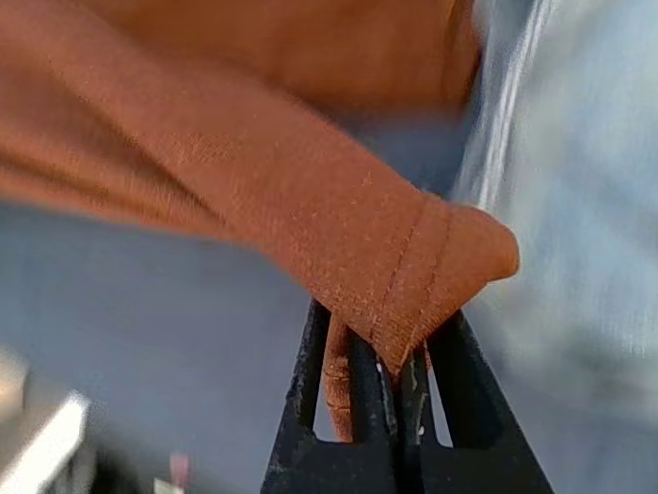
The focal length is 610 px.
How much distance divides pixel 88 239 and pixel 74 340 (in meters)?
0.07

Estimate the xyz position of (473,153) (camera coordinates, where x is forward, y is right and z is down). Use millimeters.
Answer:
(303, 71, -46)

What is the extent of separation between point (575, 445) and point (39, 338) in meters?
0.35

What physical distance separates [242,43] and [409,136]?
3.76 inches

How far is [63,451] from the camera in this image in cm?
81.8

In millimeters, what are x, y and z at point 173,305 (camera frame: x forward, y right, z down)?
(375, -97, 37)

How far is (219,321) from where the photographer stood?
0.38 meters

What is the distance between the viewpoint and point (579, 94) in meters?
0.28

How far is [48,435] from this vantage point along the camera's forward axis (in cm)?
81.5

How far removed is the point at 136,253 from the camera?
0.37m

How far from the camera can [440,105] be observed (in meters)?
0.30

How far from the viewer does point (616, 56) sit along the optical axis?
279 mm

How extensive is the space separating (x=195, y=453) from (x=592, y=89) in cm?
32.0

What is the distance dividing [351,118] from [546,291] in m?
0.13

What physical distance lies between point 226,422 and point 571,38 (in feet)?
0.97

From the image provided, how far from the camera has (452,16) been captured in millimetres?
292

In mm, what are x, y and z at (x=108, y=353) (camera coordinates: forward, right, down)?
(384, -142, 68)

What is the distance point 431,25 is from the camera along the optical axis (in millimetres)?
294
